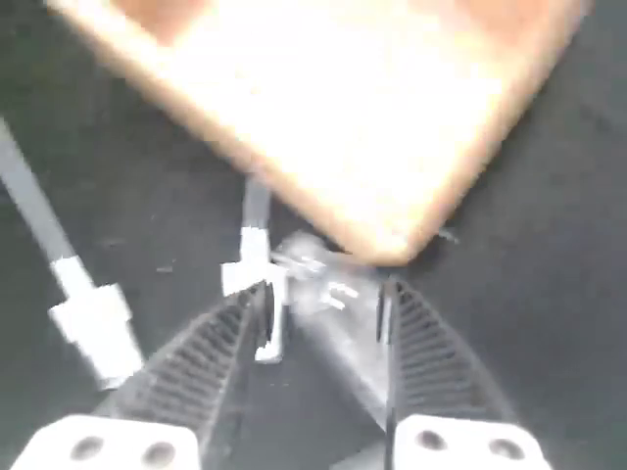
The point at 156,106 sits 20 cm from the camera.
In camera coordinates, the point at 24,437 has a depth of 19 cm.
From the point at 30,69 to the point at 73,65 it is 2 cm.
